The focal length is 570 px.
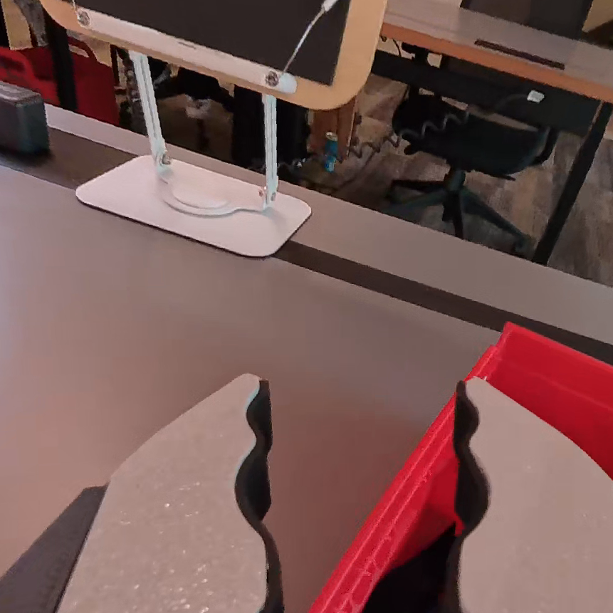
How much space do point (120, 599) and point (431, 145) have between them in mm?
2144

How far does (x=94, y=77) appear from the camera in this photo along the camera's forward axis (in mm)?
2660

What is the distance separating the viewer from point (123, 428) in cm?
39.9

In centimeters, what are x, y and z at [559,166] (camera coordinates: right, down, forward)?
(154.6, -81.2, 356.5)

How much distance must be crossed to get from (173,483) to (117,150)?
0.770 metres

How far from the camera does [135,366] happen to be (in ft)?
1.493

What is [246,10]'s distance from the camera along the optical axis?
22.48 inches

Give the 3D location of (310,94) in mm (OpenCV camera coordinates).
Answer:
(8, -183, 571)

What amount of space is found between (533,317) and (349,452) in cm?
31.2

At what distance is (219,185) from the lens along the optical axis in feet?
2.432

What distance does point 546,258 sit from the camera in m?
2.122

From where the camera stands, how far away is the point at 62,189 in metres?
0.686

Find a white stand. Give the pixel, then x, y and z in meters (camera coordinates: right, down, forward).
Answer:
(236, 229), at (-0.071, -0.075, 0.662)

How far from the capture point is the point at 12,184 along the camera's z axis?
678mm
